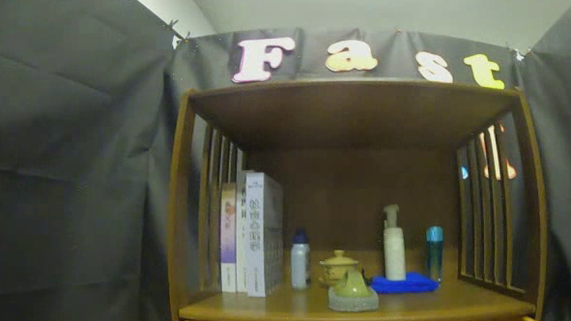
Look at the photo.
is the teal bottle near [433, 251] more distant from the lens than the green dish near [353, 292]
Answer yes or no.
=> Yes.
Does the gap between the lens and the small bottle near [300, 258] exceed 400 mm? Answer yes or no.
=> Yes.
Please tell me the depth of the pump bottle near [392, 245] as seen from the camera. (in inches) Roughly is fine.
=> 24 in.
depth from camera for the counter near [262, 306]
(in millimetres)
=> 432 mm.
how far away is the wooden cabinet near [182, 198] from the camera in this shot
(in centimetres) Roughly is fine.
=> 46 cm.
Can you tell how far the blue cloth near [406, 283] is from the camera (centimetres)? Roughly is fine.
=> 50 cm.
